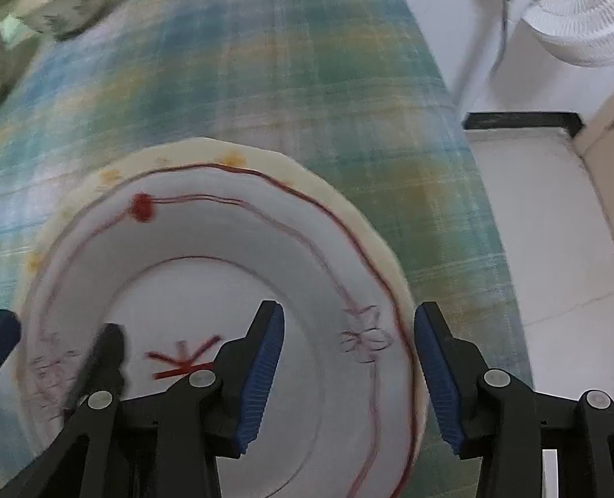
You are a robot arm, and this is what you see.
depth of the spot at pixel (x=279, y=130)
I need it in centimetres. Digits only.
20.1
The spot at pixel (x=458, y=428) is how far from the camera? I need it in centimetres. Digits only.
6.8
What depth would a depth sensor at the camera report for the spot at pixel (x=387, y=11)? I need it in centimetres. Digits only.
23.1
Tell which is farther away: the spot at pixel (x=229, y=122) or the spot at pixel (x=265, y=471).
spot at pixel (x=229, y=122)
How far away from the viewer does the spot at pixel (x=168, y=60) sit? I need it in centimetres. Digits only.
23.0
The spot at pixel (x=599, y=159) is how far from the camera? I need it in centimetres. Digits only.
83.8
